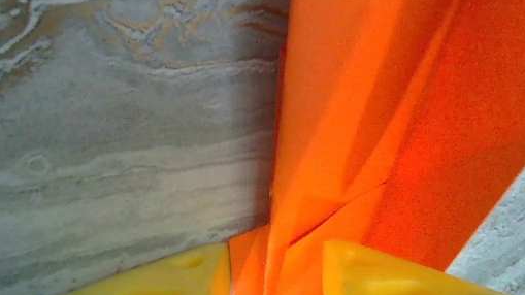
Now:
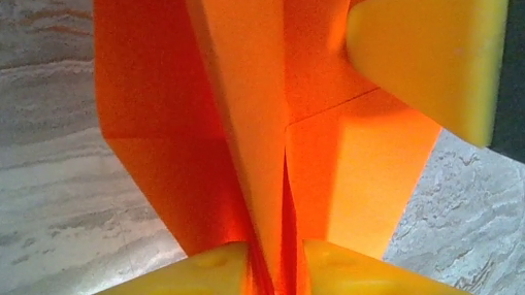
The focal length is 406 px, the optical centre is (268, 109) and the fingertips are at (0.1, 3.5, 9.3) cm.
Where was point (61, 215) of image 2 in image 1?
[221, 217]
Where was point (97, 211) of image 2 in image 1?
[251, 215]
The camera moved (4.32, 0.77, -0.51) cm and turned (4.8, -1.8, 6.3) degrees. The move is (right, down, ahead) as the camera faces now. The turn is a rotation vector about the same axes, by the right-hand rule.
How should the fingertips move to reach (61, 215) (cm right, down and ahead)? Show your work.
Same point in image 1: (221, 217)
Lens distortion: small
Corrected for the turn = (221, 217) rotated by (-4.8, 1.8, -6.3) degrees = (247, 258)
Parallax in x = 247 - 61 = 186 px
Pixels from centre = 247 - 268 = -21 px
Depth = (focal length * move right - pixels from centre * move ahead) / parallax = (406 * 4.32 - (-21) * (-0.51)) / 186 = (1753.92 - 10.71) / 186 = 1743.21 / 186 = 9.4 cm
Right of the camera = (x - centre x) * depth / focal length = (61 - 268) * 9.4 / 406 = -4.8 cm
Down from the camera = (y - centre y) * depth / focal length = (215 - 109) * 9.4 / 406 = 2.5 cm
From the fingertips = (right, down, depth) - fingertips = (-4.8, 2.5, 9.4) - (0.1, 3.5, 9.3) = (-4.9, -1.0, 0.1) cm
Between the fingers? maybe
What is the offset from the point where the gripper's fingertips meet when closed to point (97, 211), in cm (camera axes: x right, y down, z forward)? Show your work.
Same point in image 1: (251, 215)
Lens distortion: small
Corrected for the turn = (251, 215) rotated by (-4.8, 1.8, -6.3) degrees = (277, 253)
Parallax in x = 277 - 97 = 180 px
Pixels from centre = 277 - 268 = 9 px
Depth = (focal length * move right - pixels from centre * move ahead) / parallax = (406 * 4.32 - 9 * (-0.51)) / 180 = (1753.92 - (-4.59)) / 180 = 1758.51 / 180 = 9.8 cm
Right of the camera = (x - centre x) * depth / focal length = (97 - 268) * 9.8 / 406 = -4.1 cm
Down from the camera = (y - centre y) * depth / focal length = (211 - 109) * 9.8 / 406 = 2.5 cm
From the fingertips = (right, down, depth) - fingertips = (-4.1, 2.5, 9.8) - (0.1, 3.5, 9.3) = (-4.2, -1.0, 0.5) cm
Between the fingers? maybe
